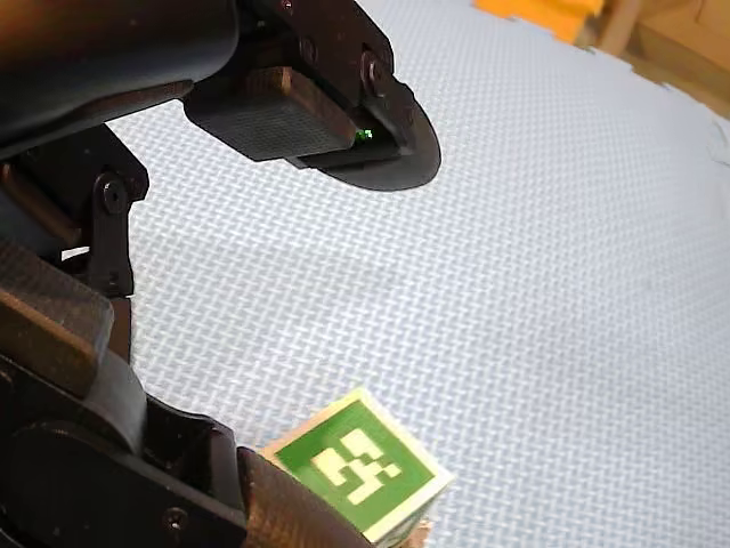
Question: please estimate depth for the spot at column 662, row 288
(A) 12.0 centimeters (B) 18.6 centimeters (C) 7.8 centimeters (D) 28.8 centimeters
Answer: (D)

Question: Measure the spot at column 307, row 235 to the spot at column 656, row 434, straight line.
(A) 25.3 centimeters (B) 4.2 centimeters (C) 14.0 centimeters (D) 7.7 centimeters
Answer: (C)

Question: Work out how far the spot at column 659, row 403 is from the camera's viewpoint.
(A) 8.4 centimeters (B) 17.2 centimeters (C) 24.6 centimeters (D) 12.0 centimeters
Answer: (C)

